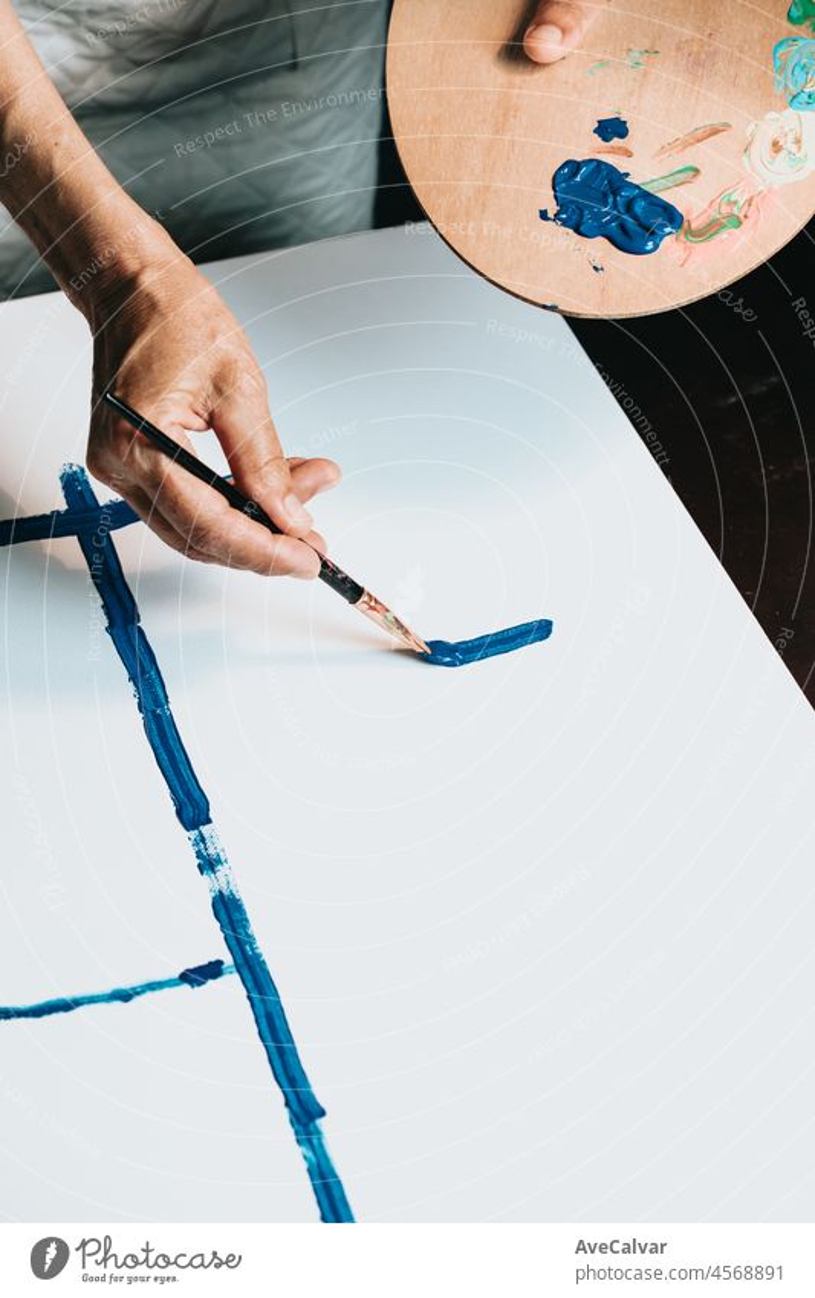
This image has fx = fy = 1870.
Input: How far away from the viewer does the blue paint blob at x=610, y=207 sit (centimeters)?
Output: Roughly 83.4 cm.
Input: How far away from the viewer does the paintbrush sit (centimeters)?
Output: Roughly 74.1 cm.
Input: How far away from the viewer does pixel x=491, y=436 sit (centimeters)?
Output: Roughly 85.5 cm.
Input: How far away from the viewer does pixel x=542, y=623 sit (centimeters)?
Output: Roughly 78.9 cm.
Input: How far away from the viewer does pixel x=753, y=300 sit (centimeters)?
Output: Roughly 105.4 cm.
